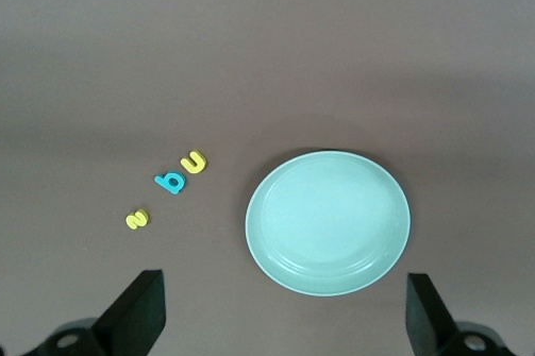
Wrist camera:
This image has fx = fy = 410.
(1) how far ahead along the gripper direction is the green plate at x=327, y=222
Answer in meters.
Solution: The remaining forward travel before the fingers are even with the green plate at x=327, y=222 is 0.346 meters.
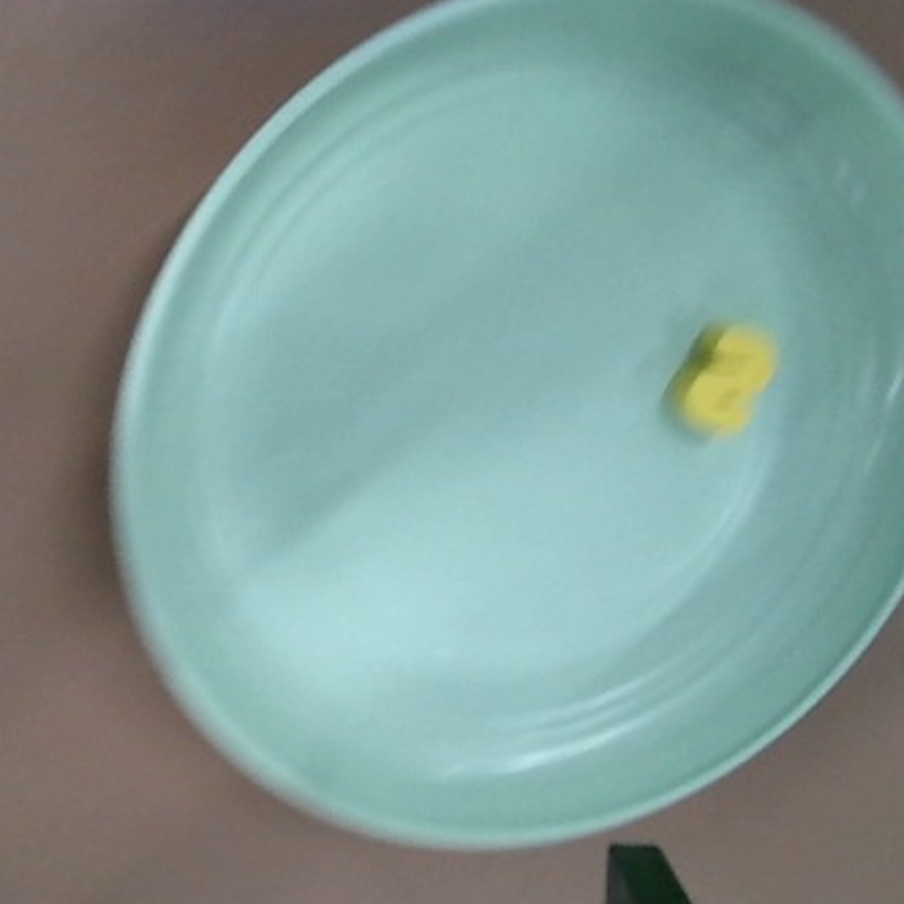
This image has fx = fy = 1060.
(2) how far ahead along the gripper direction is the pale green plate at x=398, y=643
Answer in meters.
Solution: The remaining forward travel before the fingers are even with the pale green plate at x=398, y=643 is 0.096 meters.
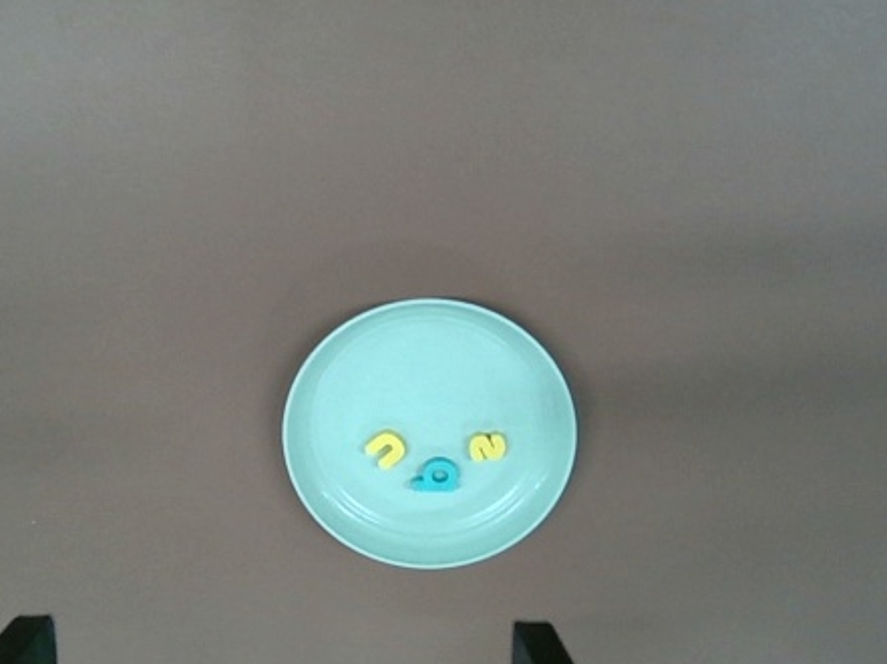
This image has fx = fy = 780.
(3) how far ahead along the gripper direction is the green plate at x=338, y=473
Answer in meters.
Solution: The remaining forward travel before the fingers are even with the green plate at x=338, y=473 is 0.393 meters.
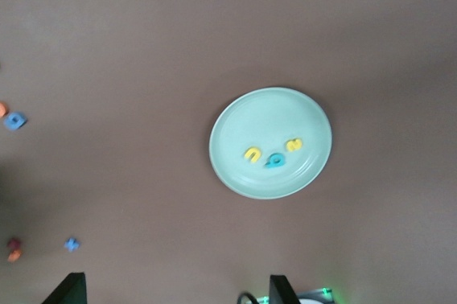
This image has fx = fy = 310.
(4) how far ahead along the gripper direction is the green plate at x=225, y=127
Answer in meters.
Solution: The remaining forward travel before the fingers are even with the green plate at x=225, y=127 is 0.370 meters.
